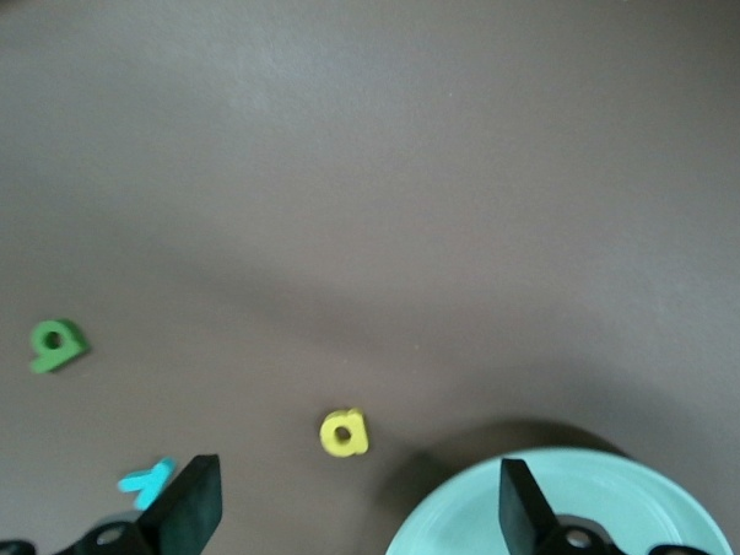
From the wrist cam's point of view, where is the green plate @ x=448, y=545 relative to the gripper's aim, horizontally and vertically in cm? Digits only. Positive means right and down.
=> [4.2, 9.7]
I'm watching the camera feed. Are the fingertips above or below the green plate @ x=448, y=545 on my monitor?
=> above
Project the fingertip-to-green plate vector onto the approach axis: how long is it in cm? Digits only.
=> 10.0
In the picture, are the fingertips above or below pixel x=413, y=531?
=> above
